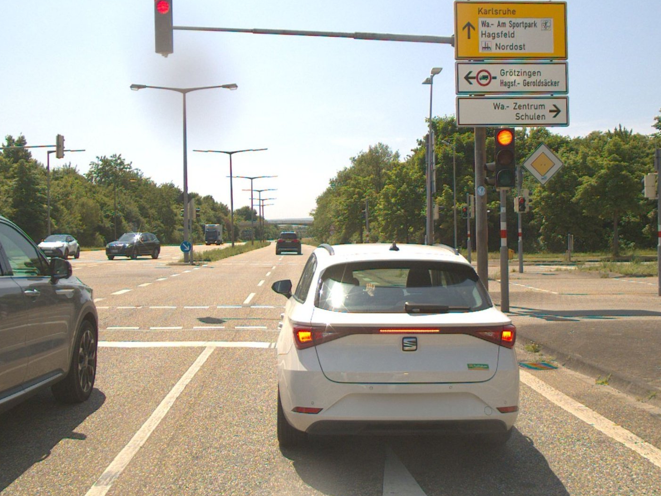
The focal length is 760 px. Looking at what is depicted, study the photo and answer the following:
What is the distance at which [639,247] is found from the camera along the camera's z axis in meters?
57.4

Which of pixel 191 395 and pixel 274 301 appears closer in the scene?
pixel 191 395

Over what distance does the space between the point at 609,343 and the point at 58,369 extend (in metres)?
6.79

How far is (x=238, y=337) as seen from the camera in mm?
11438

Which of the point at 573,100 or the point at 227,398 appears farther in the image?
the point at 573,100

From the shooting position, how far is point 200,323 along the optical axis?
13.4m

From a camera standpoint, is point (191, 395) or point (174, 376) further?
point (174, 376)

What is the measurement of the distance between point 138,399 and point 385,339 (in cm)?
325

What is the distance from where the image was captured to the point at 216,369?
8.86 m

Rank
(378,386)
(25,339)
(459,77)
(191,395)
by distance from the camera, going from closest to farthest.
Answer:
1. (378,386)
2. (25,339)
3. (191,395)
4. (459,77)

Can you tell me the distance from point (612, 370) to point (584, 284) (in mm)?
15431

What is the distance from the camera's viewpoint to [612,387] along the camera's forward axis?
7.65 metres

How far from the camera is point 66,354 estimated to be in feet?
20.9

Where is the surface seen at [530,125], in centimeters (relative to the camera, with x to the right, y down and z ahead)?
(449, -262, 1706)

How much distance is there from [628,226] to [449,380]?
58.1m

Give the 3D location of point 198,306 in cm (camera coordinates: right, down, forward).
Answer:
(-289, 121, 1663)

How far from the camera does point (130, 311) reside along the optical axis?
15.4m

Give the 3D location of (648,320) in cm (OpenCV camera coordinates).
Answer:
(524, 113, 1258)

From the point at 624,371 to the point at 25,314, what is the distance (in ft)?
19.5

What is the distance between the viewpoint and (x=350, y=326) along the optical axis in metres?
4.80

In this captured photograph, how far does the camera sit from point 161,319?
1389cm

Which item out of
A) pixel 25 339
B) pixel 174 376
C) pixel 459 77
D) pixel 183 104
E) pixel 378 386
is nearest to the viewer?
pixel 378 386

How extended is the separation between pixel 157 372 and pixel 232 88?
33740mm
